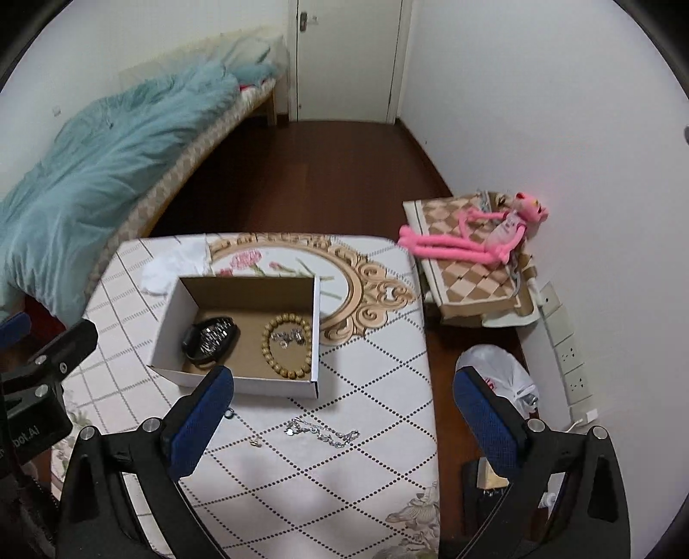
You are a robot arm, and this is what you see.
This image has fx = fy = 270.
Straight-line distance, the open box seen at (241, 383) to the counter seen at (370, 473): 164 mm.
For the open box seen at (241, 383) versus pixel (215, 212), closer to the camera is the open box seen at (241, 383).
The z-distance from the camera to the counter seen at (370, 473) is 232 mm.
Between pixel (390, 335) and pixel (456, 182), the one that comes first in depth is pixel (390, 335).
